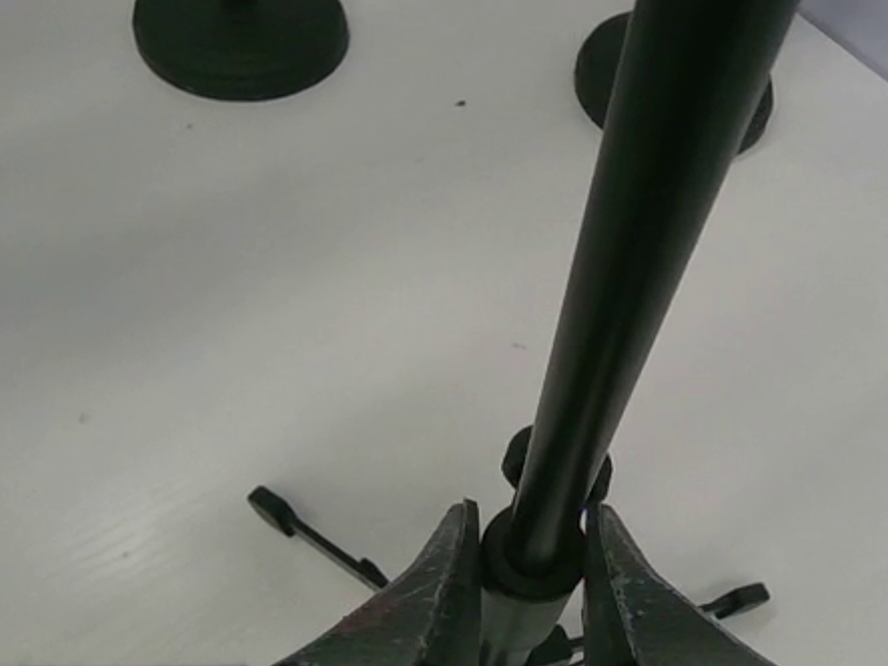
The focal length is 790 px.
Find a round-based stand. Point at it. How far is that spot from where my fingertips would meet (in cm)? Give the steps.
Where the fingertips would meet: pixel (539, 524), depth ≈ 14.9 cm
Round-based stand: pixel (253, 29), depth ≈ 40.5 cm
Ahead = object depth - fingertip depth = 40.5 - 14.9 = 25.6 cm
Right of the fingertips ≈ -15.5 cm
Down from the fingertips ≈ -22.3 cm
Distance = sqrt(ahead^2 + right^2 + down^2) = sqrt(25.6^2 + (-15.5)^2 + (-22.3)^2) = 37.3 cm
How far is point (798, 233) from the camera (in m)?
0.411
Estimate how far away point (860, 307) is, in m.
0.392
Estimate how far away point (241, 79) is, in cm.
39.4
